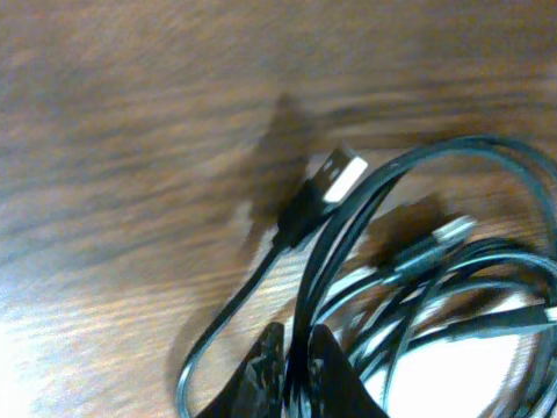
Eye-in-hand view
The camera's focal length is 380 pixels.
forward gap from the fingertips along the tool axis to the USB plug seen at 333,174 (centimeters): 3
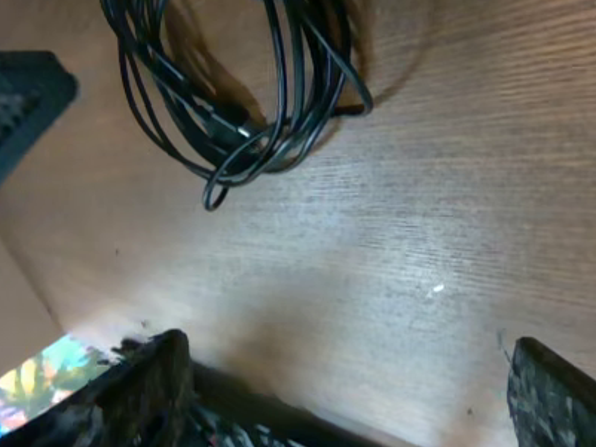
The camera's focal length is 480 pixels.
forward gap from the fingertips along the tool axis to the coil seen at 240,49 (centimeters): 16
